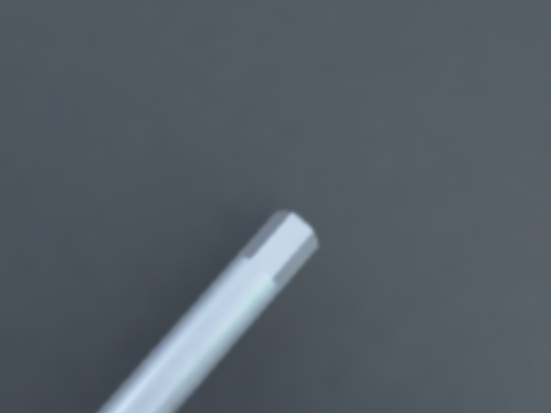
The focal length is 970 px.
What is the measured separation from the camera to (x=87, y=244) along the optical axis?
14.9cm

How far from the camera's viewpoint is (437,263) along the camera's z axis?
0.16 meters

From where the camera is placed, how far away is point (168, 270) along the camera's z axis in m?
0.15

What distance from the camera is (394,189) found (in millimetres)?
161

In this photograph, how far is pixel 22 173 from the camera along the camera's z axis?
0.494 feet

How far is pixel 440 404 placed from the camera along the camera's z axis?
5.99 inches

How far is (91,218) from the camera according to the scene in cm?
15.1

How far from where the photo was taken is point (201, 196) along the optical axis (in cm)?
15.5
